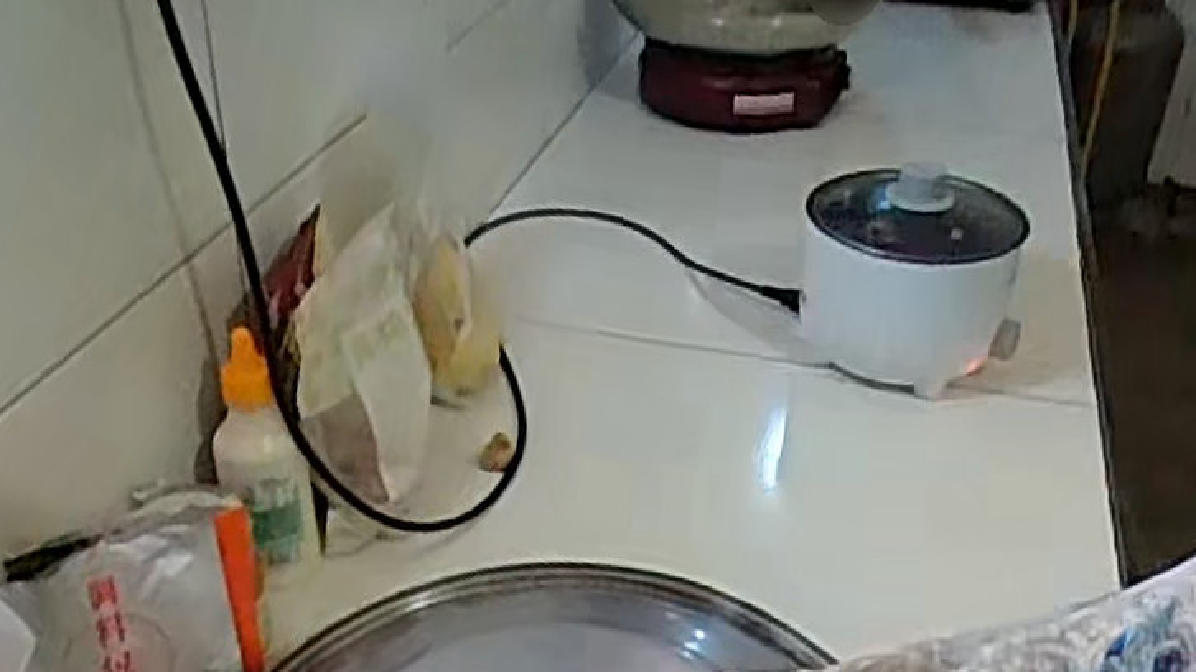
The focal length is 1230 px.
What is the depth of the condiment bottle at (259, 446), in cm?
76.8
